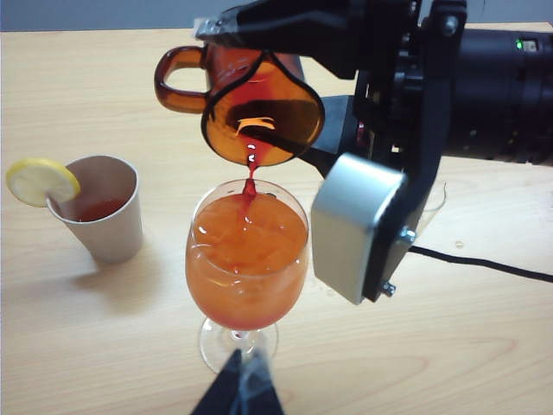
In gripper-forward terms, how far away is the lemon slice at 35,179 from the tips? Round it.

23 centimeters

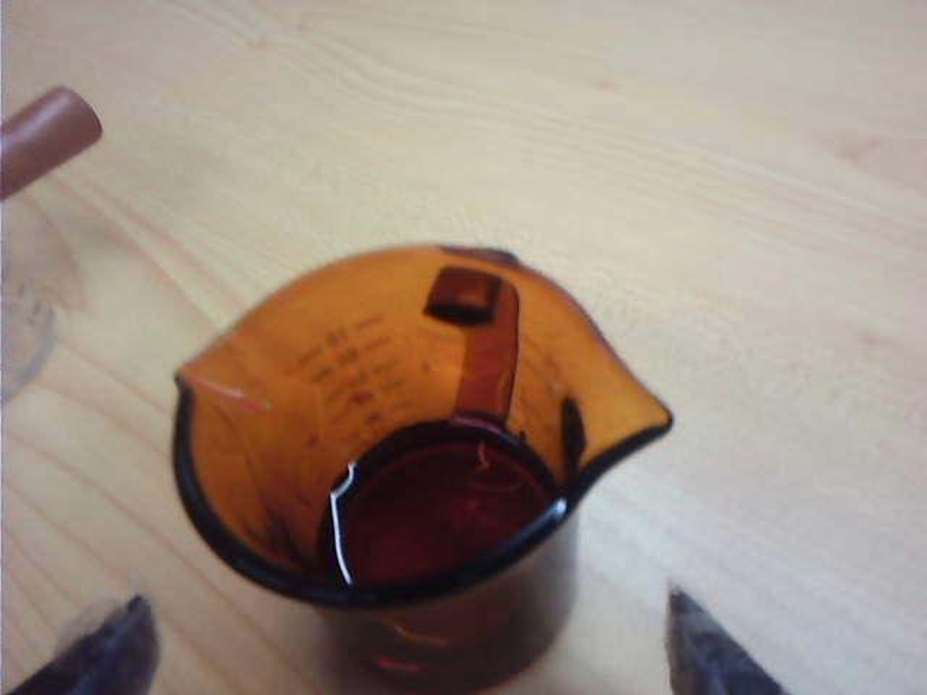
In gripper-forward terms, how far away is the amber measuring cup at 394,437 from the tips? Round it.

4 centimeters

